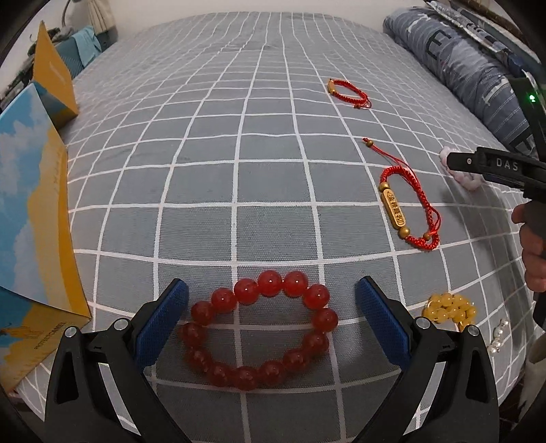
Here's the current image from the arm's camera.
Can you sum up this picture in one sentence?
Several bracelets are laid out on a dark grey cloth with a white grid pattern, with a gripper's two dark fingers reaching in from the bottom of the view.
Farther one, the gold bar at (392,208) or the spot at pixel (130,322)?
the gold bar at (392,208)
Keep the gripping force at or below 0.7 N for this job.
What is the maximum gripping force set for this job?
0.7 N
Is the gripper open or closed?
The gripper is open.
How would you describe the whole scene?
A dark grey sheet with white grid lines covers the surface, and bracelets of red beads, red cord and yellow beads are scattered over it. A blue and orange box stands at the left, and a hand beside a black device is at the right edge. Two dark gripper fingers come in from the bottom.
